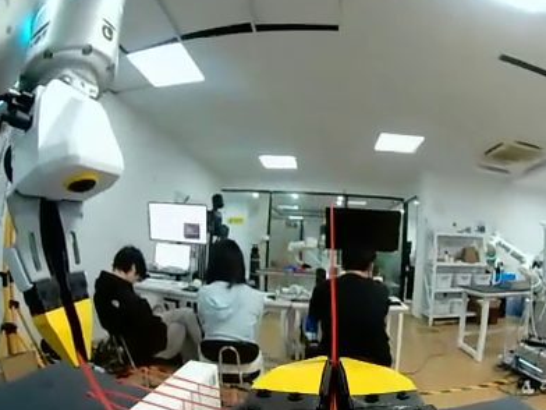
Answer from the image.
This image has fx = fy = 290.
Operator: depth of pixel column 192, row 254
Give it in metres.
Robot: Roughly 2.683 metres.
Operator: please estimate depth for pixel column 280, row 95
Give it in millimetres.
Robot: 2934 millimetres from the camera.
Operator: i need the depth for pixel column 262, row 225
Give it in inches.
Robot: I'd say 210.7 inches.
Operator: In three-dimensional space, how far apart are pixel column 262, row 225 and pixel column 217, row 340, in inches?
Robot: I get 157.3 inches.
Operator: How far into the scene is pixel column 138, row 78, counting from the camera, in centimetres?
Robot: That's 262.3 centimetres.
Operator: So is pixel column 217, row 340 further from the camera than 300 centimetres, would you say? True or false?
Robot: False.
